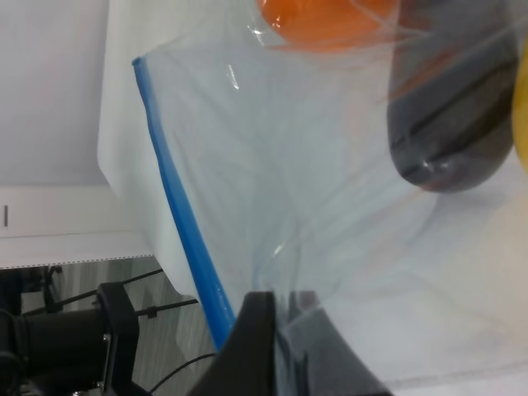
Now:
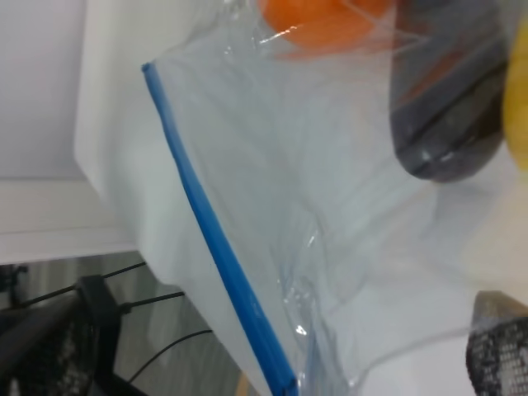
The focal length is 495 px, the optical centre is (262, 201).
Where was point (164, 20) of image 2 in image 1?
[180, 26]
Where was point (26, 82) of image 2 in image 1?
[51, 89]
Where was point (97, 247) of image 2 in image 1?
[124, 250]
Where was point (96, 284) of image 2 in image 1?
[116, 290]
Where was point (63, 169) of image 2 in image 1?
[87, 174]
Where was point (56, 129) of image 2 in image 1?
[81, 135]
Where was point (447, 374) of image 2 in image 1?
out of view
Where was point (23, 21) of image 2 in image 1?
[48, 28]
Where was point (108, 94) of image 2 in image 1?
[128, 100]
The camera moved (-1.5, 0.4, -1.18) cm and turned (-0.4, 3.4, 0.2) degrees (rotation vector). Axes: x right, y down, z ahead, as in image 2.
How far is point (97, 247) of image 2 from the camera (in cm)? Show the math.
Same point in image 1: (124, 250)
Lens distortion: small
Without the rotation = (124, 250) rotated by (0.4, -3.4, -0.2) degrees = (92, 248)
Shift in x = 92 - 97 = -5 px, too small to triangulate
Depth ≈ 169.3 cm
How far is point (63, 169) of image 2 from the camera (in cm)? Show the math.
Same point in image 1: (87, 174)
Lens distortion: small
Without the rotation = (87, 174) rotated by (0.4, -3.4, -0.2) degrees = (53, 171)
Shift in x = 53 - 63 = -10 px
Pixels from centre = 53 - 262 = -209 px
Depth = (focal length · move right - pixels from centre · move ahead) / shift = (495 · (-1.5) - (-209) · (-1.18)) / (-10) = (-742.5 - 246.62) / (-10) = -989.12 / (-10) = 98.9 cm
